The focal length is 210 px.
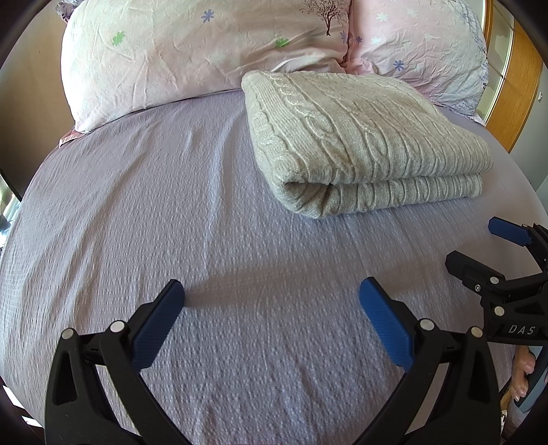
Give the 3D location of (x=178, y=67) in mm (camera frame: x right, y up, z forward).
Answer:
(-129, 221, 208)

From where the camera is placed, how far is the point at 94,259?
0.12 meters

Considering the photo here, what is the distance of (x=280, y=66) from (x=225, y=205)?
10.06 inches

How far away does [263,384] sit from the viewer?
0.08 m

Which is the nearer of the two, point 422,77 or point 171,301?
point 171,301

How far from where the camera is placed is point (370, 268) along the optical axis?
117 millimetres

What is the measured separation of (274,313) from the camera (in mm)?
104

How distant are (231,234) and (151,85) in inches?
10.66

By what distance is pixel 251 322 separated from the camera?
0.10m

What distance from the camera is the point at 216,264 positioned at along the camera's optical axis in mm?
120

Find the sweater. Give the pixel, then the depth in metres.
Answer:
(360, 137), 0.114 metres

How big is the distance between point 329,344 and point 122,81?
1.264 ft

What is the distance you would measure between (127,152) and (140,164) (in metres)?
0.04

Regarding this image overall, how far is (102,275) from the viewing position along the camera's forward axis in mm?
109

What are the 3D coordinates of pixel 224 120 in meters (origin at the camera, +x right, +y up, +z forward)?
(-0.053, 0.119, 0.210)

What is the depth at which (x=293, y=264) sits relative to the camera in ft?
0.39

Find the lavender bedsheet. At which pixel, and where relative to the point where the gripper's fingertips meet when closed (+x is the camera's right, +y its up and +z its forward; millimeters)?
(137, 205), offset (-108, 52, 13)

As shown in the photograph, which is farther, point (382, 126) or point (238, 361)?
point (382, 126)
